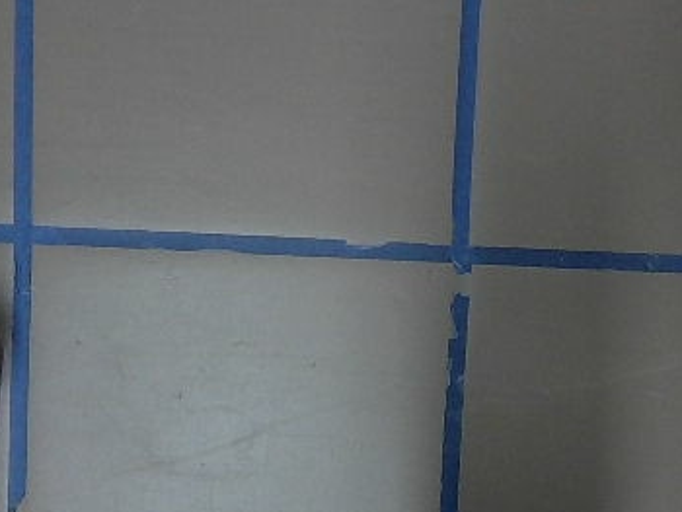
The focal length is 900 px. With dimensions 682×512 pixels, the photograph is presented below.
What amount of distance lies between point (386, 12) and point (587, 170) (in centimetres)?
13.8

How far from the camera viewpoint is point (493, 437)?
0.497 meters

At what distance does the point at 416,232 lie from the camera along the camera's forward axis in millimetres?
495

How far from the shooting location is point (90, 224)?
0.503m

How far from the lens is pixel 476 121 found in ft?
1.612

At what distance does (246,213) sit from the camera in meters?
0.499

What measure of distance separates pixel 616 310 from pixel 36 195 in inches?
12.78

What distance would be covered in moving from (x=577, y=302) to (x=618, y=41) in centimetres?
14.3

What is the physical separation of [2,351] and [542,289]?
300mm

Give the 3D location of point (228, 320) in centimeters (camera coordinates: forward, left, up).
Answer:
(50.2, 6.2, -3.6)

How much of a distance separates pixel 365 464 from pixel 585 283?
0.158 metres

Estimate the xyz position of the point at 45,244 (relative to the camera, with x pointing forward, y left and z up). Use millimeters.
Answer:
(505, 161, 6)

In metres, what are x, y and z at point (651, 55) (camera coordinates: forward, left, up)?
(0.486, -0.168, 0.108)

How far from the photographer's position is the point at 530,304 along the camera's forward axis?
49.4cm

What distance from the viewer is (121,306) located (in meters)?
0.504

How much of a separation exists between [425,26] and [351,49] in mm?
42

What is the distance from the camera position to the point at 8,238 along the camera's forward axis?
19.89 inches

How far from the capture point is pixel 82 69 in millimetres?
500
